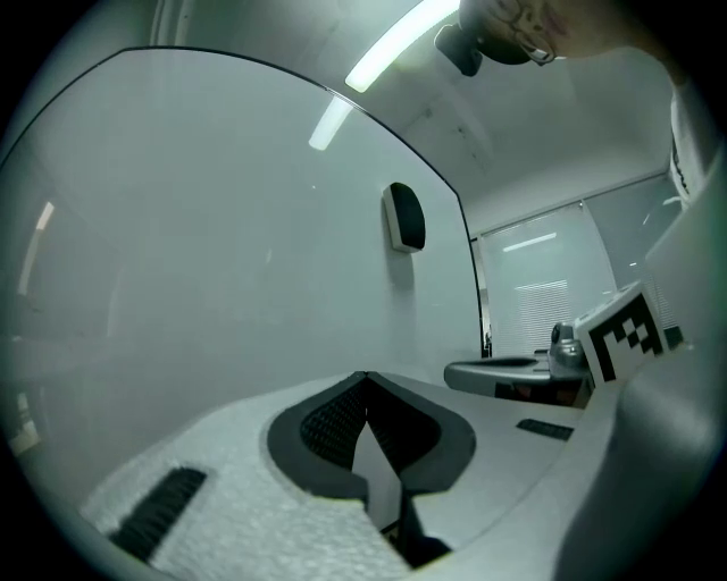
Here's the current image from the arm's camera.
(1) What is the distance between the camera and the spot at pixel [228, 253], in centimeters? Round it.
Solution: 12 centimeters
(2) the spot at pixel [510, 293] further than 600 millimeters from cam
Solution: yes
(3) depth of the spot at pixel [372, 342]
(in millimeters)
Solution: 197 millimeters
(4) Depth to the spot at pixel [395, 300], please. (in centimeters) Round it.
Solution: 23 centimeters
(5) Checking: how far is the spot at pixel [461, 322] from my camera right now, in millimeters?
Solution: 354 millimeters
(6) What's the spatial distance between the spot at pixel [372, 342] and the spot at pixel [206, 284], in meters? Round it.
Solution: 0.18 meters
